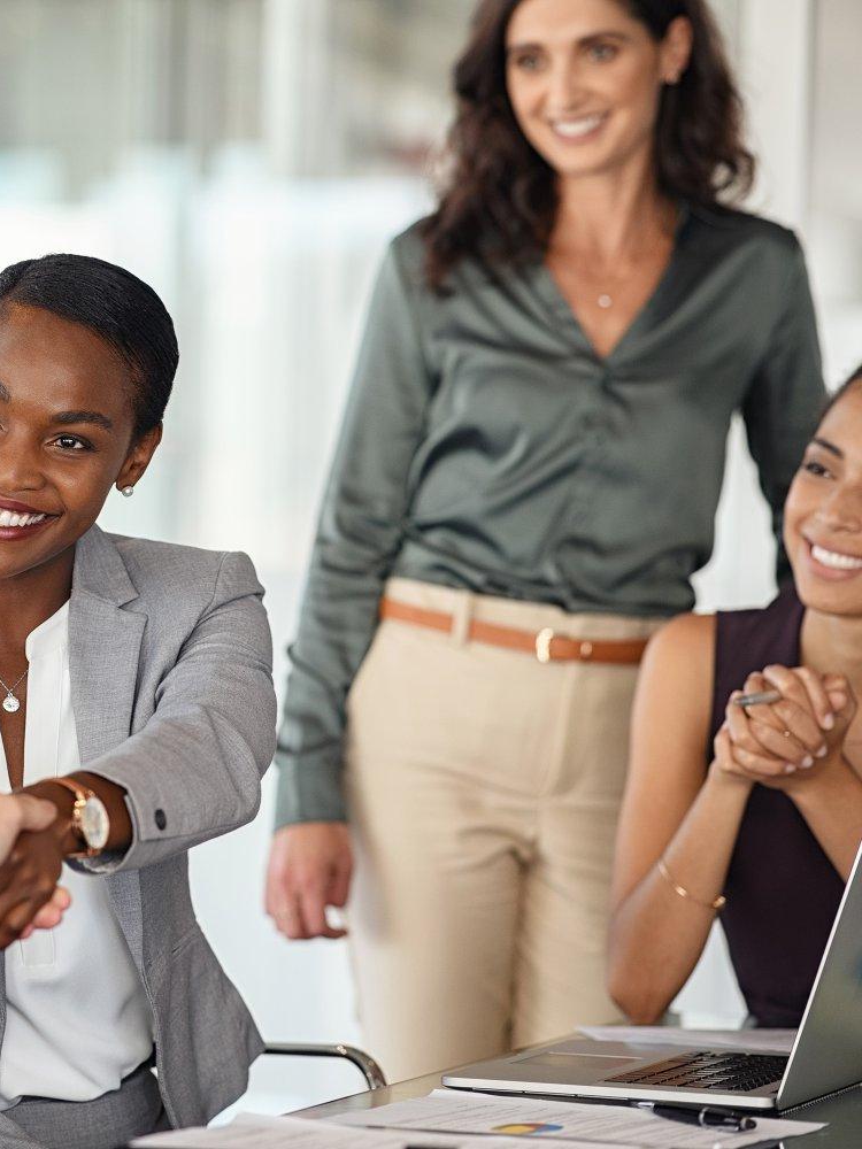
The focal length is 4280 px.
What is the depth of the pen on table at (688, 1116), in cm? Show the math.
Edges: (635, 1106), (756, 1123)
True size ≈ 8.4 cm
Size in the image = √((756 - 635)² + (1123 - 1106)²) = 122 px
Depth = focal length × true size / size in the image = 4280 × 8.4 / 122 = 294.7 cm
